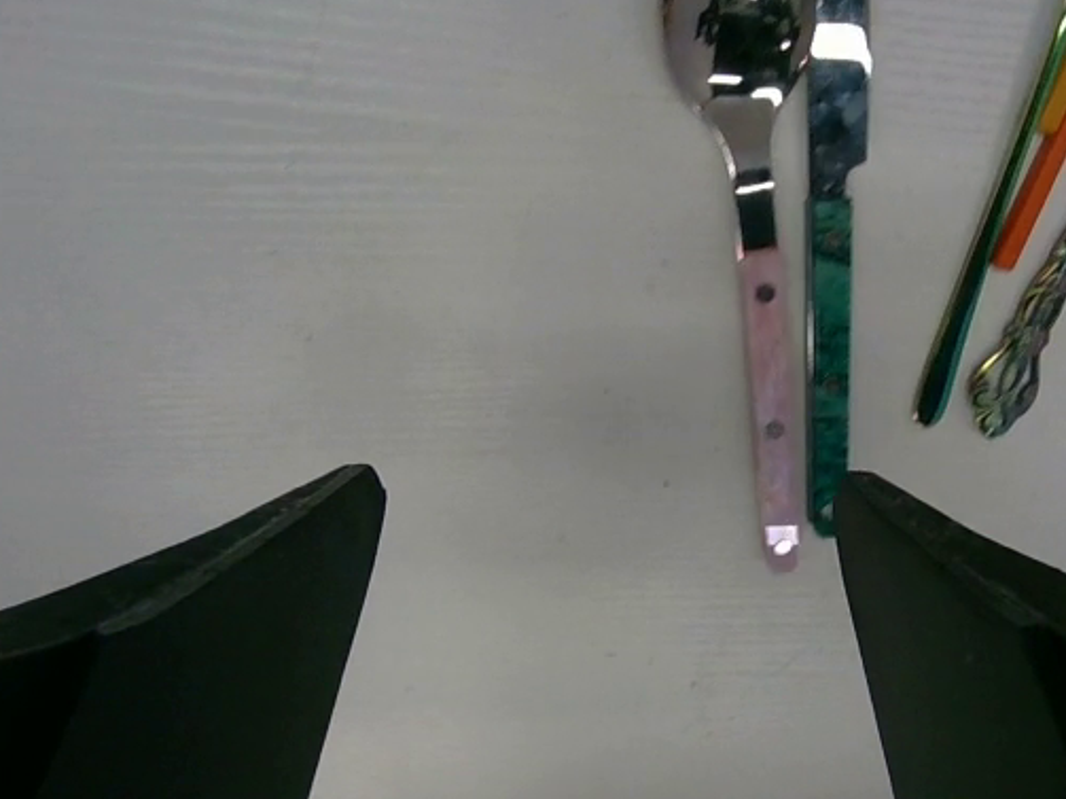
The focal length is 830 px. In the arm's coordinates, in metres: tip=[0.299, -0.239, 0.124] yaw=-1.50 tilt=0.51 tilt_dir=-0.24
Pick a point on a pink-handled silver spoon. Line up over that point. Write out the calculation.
Pink-handled silver spoon: pixel (768, 323)
Spot straight below the gripper: (563, 313)
Offset right in the image: about 0.059 m
Offset up in the image: about -0.003 m
Image right, in the arm's axes = (cos(yaw), sin(yaw)) = (cos(-1.50), sin(-1.50)) = (0.071, -0.997)
Image up, in the arm's axes = (-sin(yaw), cos(yaw)) = (0.997, 0.071)
Move = offset right * image right + offset up * image up = 0.059 * (0.071, -0.997) + (-0.003) * (0.997, 0.071) = (0.001, -0.059) m
Target = tip + move = (0.299, -0.239) + (0.001, -0.059) = (0.300, -0.298) m
Distance to move = sqrt(0.001^2 + (-0.059)^2) = 0.059 m
Lined up before moving (within 0.02 m)? 0.059 >= 0.02, so no
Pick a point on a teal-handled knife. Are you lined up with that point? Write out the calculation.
Teal-handled knife: pixel (827, 338)
Spot straight below the gripper: (563, 313)
Offset right in the image: about 0.078 m
Offset up in the image: about -0.009 m
Image right, in the arm's axes = (cos(yaw), sin(yaw)) = (cos(-1.50), sin(-1.50)) = (0.071, -0.997)
Image up, in the arm's axes = (-sin(yaw), cos(yaw)) = (0.997, 0.071)
Move = offset right * image right + offset up * image up = 0.078 * (0.071, -0.997) + (-0.009) * (0.997, 0.071) = (-0.003, -0.078) m
Target = tip + move = (0.299, -0.239) + (-0.003, -0.078) = (0.296, -0.317) m
Distance to move = sqrt((-0.003)^2 + (-0.078)^2) = 0.078 m
Lined up (within 0.02 m)? 0.078 >= 0.02, so no
